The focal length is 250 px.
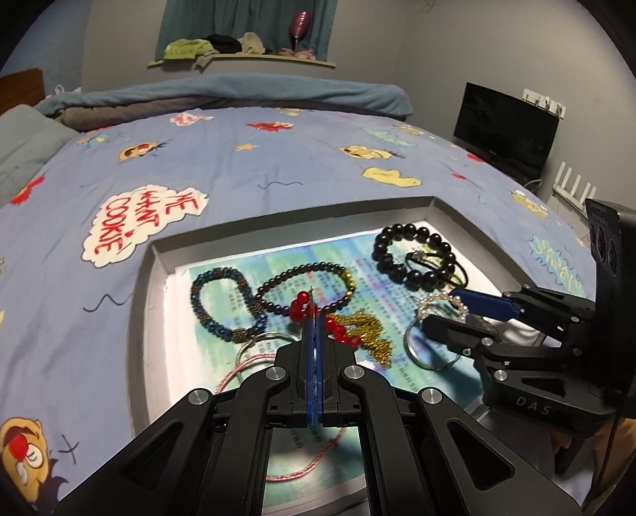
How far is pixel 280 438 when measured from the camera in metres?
0.101

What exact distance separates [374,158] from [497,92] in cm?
140.0

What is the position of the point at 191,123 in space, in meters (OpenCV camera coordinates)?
(-0.357, -0.382, 0.564)

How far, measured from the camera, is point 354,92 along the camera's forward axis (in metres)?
0.953

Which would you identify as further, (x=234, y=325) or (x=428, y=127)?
(x=428, y=127)

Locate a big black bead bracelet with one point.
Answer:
(415,278)

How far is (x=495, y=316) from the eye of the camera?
5.80 inches

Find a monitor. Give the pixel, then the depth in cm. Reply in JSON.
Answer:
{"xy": [506, 130], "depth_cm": 102.5}

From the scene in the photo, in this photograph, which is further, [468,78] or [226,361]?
[468,78]

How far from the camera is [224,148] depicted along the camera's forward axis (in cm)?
41.6

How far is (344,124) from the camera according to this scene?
722 mm

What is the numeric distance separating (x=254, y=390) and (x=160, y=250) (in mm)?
148

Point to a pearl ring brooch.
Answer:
(430, 300)

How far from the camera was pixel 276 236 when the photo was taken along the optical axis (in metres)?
0.205

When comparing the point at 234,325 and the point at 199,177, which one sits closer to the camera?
the point at 234,325

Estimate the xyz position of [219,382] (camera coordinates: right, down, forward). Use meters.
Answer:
(-0.055, 0.070, 0.119)

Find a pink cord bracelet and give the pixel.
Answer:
[233,374]

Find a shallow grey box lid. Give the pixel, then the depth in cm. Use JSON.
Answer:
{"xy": [153, 287], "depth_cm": 14.6}

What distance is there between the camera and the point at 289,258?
20.4cm

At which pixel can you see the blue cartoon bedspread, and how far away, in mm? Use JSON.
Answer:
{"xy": [275, 166], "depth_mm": 362}

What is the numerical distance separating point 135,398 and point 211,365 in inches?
2.09

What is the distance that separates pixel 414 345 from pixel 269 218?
0.145 m

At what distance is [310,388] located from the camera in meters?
0.075
